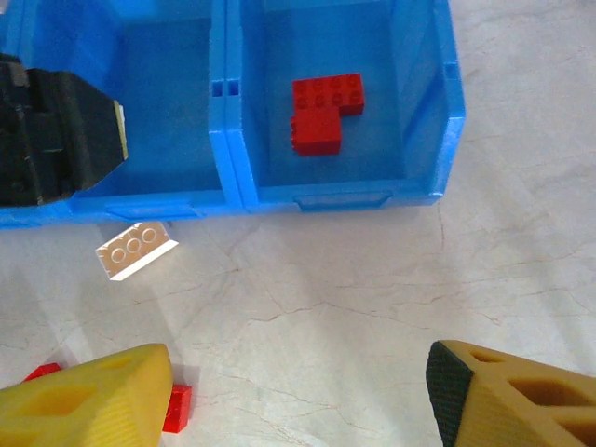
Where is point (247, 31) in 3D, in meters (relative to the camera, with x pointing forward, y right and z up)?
(0.276, -0.035, 0.147)

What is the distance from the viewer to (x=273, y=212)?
0.310m

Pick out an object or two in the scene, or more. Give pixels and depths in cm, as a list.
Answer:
- red bricks (321, 112): 31.8 cm
- blue tray (234, 191): 27.4 cm
- loose cream brick (135, 250): 32.2 cm

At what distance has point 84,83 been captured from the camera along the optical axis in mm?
188

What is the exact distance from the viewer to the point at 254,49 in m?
0.306

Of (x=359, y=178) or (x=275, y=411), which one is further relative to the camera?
(x=359, y=178)

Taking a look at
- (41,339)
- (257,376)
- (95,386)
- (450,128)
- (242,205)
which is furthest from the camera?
(41,339)

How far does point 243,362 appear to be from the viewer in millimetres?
315

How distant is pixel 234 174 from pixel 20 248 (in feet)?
0.820

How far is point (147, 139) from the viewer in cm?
36.2

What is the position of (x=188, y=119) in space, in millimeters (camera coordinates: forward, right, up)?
(363, -104, 104)

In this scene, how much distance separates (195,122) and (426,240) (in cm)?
24.7

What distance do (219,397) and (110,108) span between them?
24.1 cm

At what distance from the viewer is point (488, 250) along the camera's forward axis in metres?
0.316

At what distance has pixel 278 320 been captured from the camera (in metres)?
0.319

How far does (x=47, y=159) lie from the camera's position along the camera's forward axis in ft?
0.538

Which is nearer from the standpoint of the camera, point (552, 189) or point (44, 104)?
point (44, 104)

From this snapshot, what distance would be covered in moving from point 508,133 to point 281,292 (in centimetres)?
25.4
